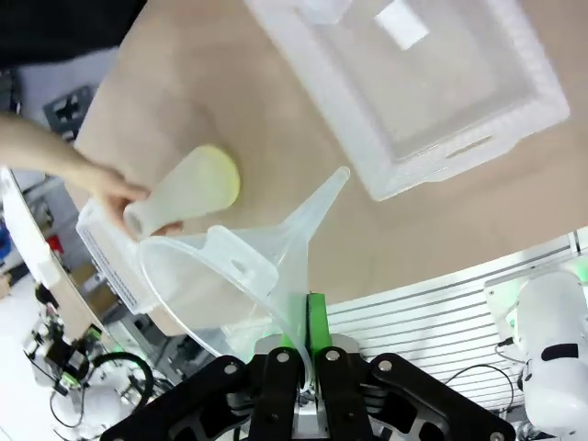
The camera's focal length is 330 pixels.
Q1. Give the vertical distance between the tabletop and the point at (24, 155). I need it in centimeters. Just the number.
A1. 22.9

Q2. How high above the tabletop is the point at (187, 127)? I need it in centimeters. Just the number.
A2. 0.0

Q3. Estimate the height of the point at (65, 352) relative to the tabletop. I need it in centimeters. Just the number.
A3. 32.2

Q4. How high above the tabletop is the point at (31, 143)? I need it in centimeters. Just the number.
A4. 21.3

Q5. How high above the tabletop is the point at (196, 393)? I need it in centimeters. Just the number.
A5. 34.4

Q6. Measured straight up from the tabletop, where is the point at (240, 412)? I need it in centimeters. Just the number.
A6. 33.6

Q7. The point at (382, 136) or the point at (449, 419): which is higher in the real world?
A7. point at (449, 419)

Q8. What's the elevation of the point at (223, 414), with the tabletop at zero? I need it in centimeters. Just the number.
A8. 34.0

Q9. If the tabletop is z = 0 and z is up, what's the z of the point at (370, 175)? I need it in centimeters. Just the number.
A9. 7.0

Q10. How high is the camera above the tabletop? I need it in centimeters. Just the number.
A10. 37.4

